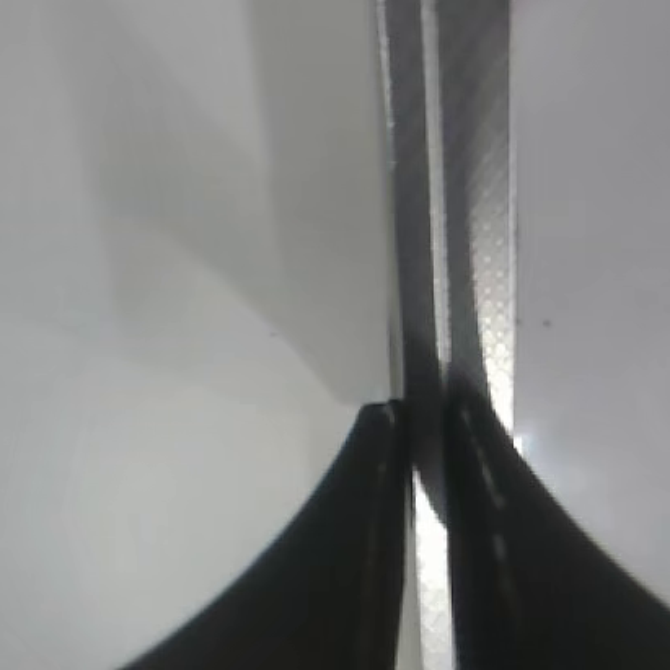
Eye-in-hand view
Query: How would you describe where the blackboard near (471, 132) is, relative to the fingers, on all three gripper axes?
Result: right by 0.5 centimetres, then up by 5.1 centimetres, then back by 0.4 centimetres
